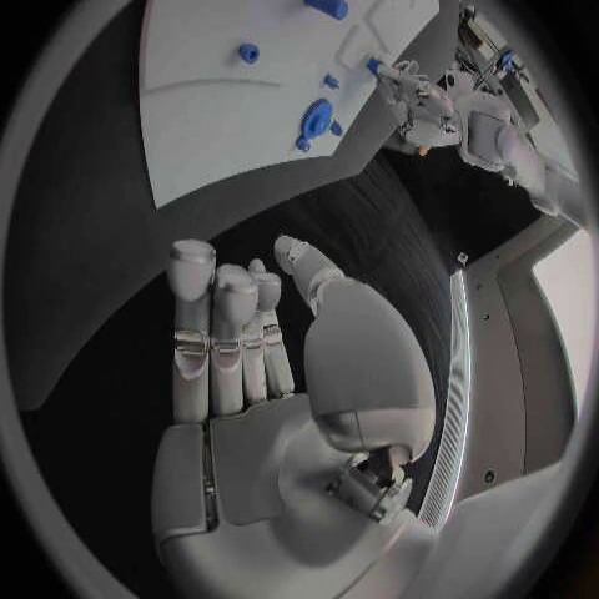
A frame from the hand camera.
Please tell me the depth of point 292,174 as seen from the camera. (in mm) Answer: 322 mm
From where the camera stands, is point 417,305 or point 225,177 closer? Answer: point 225,177
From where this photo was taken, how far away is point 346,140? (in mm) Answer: 348 mm
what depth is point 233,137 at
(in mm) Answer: 152 mm
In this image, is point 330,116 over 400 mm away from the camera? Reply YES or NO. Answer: NO
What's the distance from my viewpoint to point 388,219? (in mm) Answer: 1415 mm
